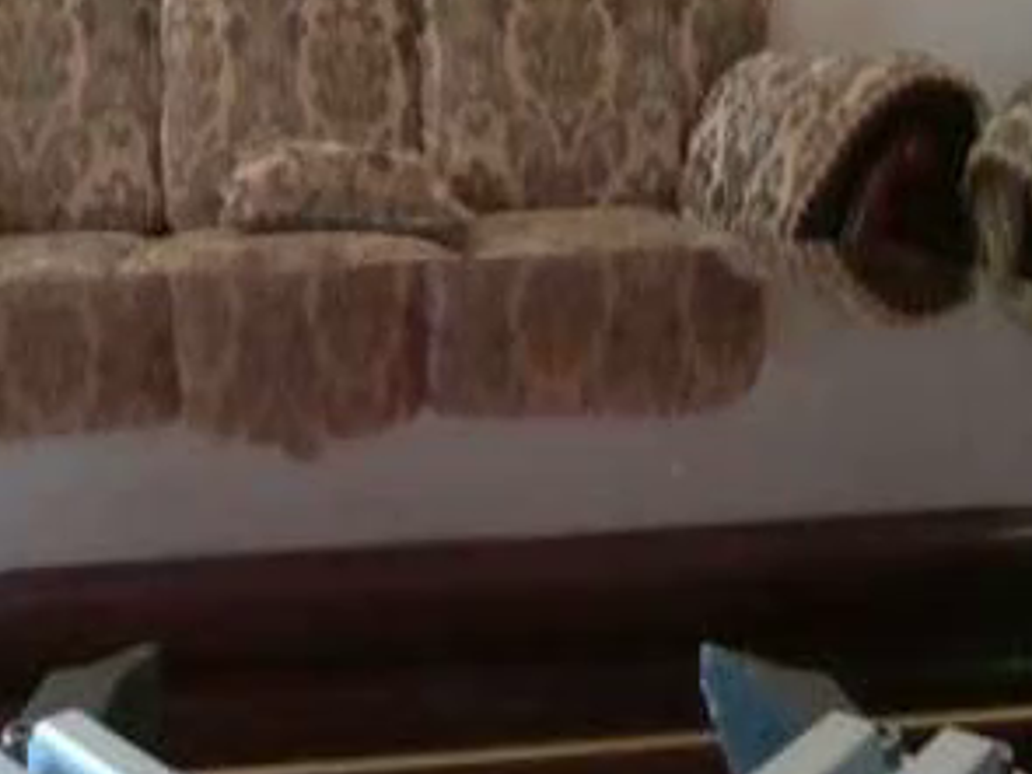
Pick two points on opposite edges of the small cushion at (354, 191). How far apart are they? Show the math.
Real size ≈ 39.0 cm
Edges: (229, 184), (453, 197)
Apparent size = √((453 − 229)² + (197 − 184)²) = 224 px
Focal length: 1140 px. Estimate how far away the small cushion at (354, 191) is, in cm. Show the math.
Depth = focal length × real size ÷ apparent size = 1140 × 39.0 ÷ 224 = 198.5 cm
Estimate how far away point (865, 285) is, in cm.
127.9
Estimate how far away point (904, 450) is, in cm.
74.3
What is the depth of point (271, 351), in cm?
103.7
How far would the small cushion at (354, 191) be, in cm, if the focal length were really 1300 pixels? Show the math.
Depth = focal length × real size ÷ apparent size = 1300 × 39.0 ÷ 224 = 226.3 cm
